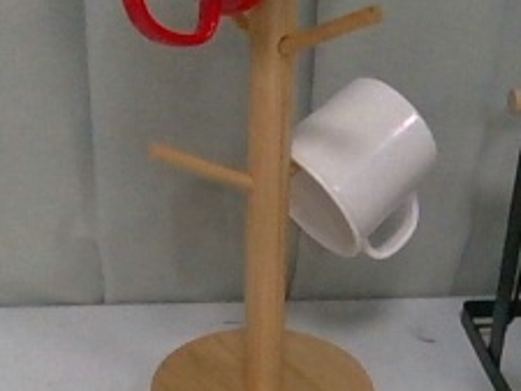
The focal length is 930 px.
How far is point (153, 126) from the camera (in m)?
0.525
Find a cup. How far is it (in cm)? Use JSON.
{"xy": [364, 151], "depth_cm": 45.1}
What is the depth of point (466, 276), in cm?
62.5
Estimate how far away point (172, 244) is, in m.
0.585
